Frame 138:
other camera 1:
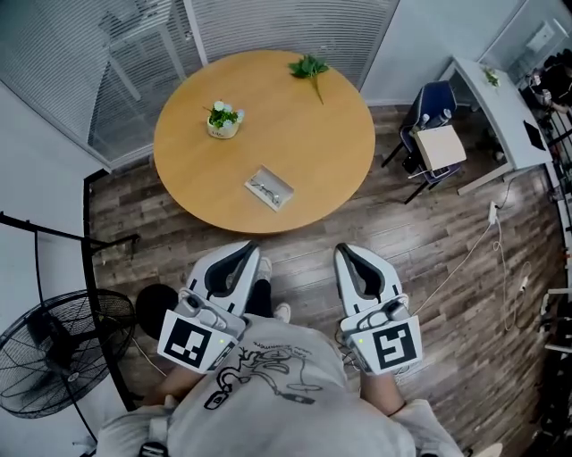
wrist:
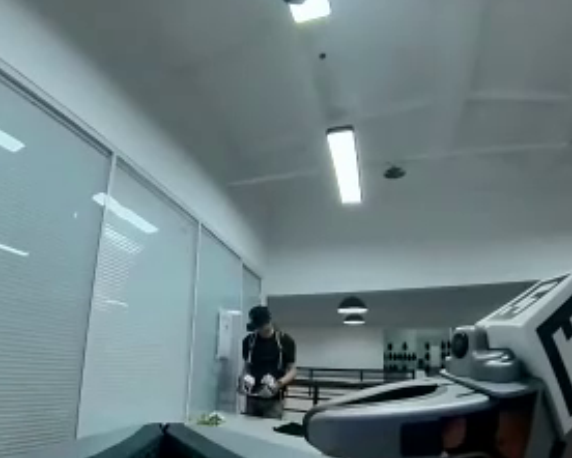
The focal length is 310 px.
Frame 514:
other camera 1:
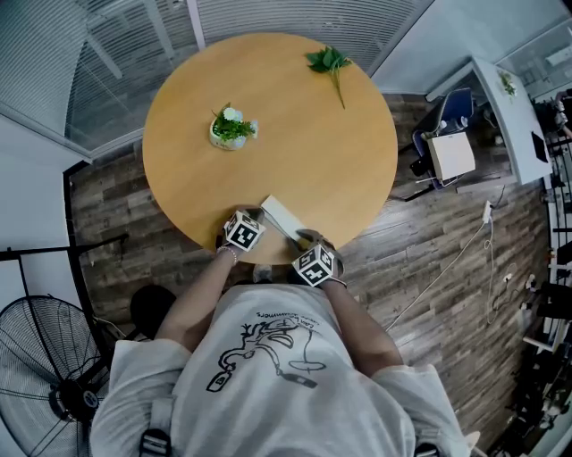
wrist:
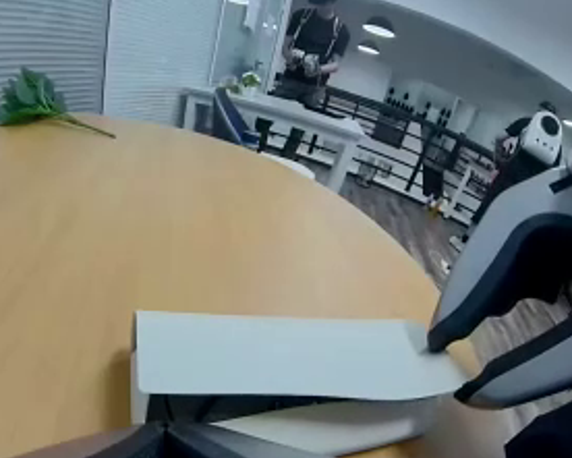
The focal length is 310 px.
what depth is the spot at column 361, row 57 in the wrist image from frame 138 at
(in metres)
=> In camera coordinates, the spot at column 361, row 57 in the wrist image from frame 138 has a depth of 3.01m.
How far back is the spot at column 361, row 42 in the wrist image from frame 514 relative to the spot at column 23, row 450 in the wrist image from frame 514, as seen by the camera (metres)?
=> How much farther the spot at column 361, row 42 in the wrist image from frame 514 is than the spot at column 23, row 450 in the wrist image from frame 514 from the camera: 4.83m.
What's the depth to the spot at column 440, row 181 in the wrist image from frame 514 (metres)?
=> The distance between the lens and the spot at column 440, row 181 in the wrist image from frame 514 is 4.43m.
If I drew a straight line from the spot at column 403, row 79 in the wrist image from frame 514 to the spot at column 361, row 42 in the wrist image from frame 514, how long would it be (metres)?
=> The distance separating the spot at column 403, row 79 in the wrist image from frame 514 and the spot at column 361, row 42 in the wrist image from frame 514 is roughly 0.83m.
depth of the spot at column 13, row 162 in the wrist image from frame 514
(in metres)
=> The range from the camera to the spot at column 13, row 162 in the wrist image from frame 514 is 0.29m.
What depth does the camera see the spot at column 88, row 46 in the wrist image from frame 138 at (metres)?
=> The range from the camera to the spot at column 88, row 46 in the wrist image from frame 138 is 1.64m.
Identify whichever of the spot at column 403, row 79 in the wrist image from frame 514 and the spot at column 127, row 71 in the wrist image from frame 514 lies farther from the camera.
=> For the spot at column 403, row 79 in the wrist image from frame 514 versus the spot at column 127, row 71 in the wrist image from frame 514, the deeper object is the spot at column 403, row 79 in the wrist image from frame 514.
